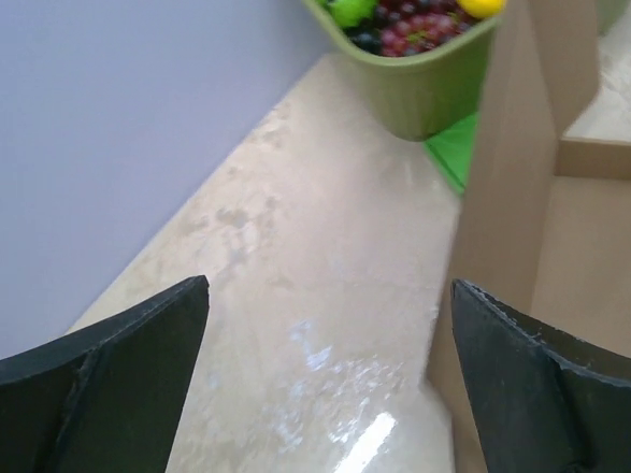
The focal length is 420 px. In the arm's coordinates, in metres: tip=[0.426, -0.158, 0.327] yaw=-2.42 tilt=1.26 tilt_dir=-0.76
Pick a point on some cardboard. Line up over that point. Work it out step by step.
Cardboard: pixel (572, 231)
Where the gripper would land: (421, 361)
Gap right in the picture ≈ 0.167 m
Gap up in the picture ≈ 0.125 m
Picture right, in the arm's axes = (cos(yaw), sin(yaw)) = (cos(-2.42), sin(-2.42)) = (-0.751, -0.661)
Picture up, in the arm's axes = (-sin(yaw), cos(yaw)) = (0.661, -0.751)
Move = gap right × picture right + gap up × picture up = 0.167 × (-0.751, -0.661) + 0.125 × (0.661, -0.751) = (-0.043, -0.204) m
Target = tip + move = (0.426, -0.158) + (-0.043, -0.204) = (0.383, -0.362) m
Length of the move = √((-0.043)² + (-0.204)²) = 0.208 m
Lined up to begin with (within 0.02 m)? 0.208 ≥ 0.02, so no
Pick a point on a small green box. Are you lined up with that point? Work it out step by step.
Small green box: pixel (421, 94)
Where the gripper would land: (421, 361)
Gap right in the picture ≈ 0.029 m
Gap up in the picture ≈ 0.239 m
Picture right, in the arm's axes = (cos(yaw), sin(yaw)) = (cos(-2.42), sin(-2.42)) = (-0.751, -0.661)
Picture up, in the arm's axes = (-sin(yaw), cos(yaw)) = (0.661, -0.751)
Move = gap right × picture right + gap up × picture up = 0.029 × (-0.751, -0.661) + 0.239 × (0.661, -0.751) = (0.136, -0.199) m
Target = tip + move = (0.426, -0.158) + (0.136, -0.199) = (0.562, -0.357) m
Length of the move = √(0.136² + (-0.199)²) = 0.241 m
Lined up (within 0.02 m)? 0.241 ≥ 0.02, so no
